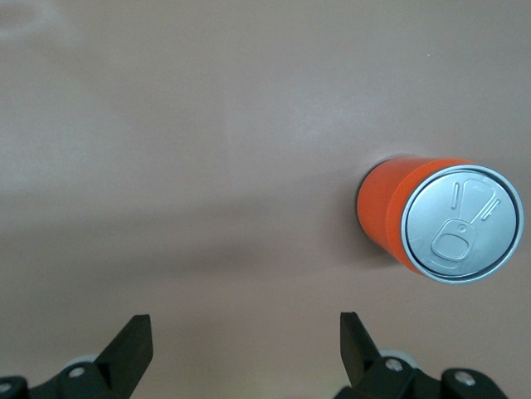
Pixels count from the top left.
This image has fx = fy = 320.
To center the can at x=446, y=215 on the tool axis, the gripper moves 256 millimetres right and 8 millimetres up.
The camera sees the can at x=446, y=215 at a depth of 433 millimetres.
